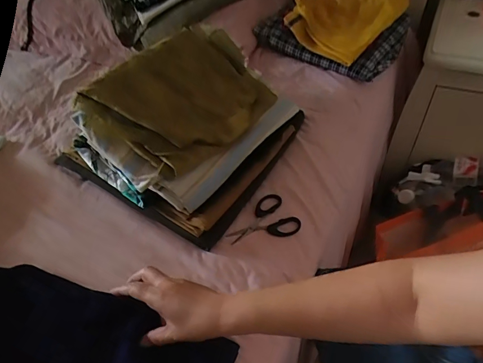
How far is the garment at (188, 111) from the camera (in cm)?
53.1
